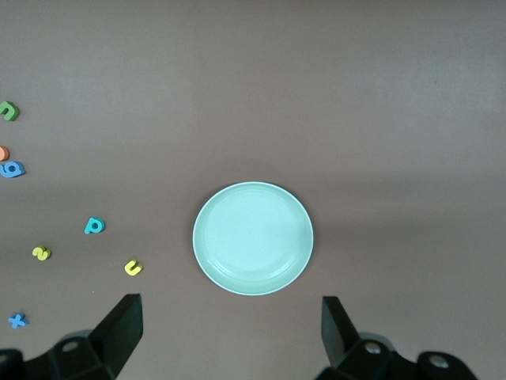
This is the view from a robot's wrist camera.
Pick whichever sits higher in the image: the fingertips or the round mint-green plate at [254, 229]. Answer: the round mint-green plate at [254, 229]
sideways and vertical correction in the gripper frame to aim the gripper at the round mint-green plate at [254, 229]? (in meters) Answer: 0.013 meters right, then 0.046 meters down
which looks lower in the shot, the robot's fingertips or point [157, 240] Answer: the robot's fingertips
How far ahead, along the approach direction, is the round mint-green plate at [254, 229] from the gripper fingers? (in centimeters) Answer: about 35.3 centimeters
